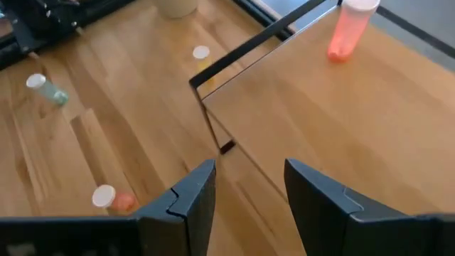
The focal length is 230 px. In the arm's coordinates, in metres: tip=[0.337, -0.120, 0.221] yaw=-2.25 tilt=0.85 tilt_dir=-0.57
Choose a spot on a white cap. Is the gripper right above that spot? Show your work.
White cap: pixel (103, 196)
Going straight down, the gripper lands at: (261, 221)
Offset right in the picture: about -0.193 m
Offset up in the picture: about 0.023 m
Picture right, in the arm's axes = (cos(yaw), sin(yaw)) = (cos(-2.25), sin(-2.25)) = (-0.628, -0.778)
Picture up, in the arm's axes = (-sin(yaw), cos(yaw)) = (0.778, -0.628)
Move = offset right * picture right + offset up * picture up = -0.193 * (-0.628, -0.778) + 0.023 * (0.778, -0.628) = (0.139, 0.136) m
Target = tip + move = (0.337, -0.120) + (0.139, 0.136) = (0.476, 0.016) m
Length of the move = sqrt(0.139^2 + 0.136^2) = 0.194 m
Lined up (within 0.02 m)? 0.194 >= 0.02, so no
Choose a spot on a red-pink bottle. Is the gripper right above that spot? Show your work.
Red-pink bottle: pixel (351, 24)
Going straight down, the gripper lands at: (261, 221)
Offset right in the picture: about 0.085 m
Offset up in the picture: about 0.133 m
Picture right, in the arm's axes = (cos(yaw), sin(yaw)) = (cos(-2.25), sin(-2.25)) = (-0.628, -0.778)
Picture up, in the arm's axes = (-sin(yaw), cos(yaw)) = (0.778, -0.628)
Move = offset right * picture right + offset up * picture up = 0.085 * (-0.628, -0.778) + 0.133 * (0.778, -0.628) = (0.050, -0.150) m
Target = tip + move = (0.337, -0.120) + (0.050, -0.150) = (0.387, -0.270) m
Length of the move = sqrt(0.050^2 + (-0.150)^2) = 0.158 m
Lined up (within 0.02 m)? 0.158 >= 0.02, so no
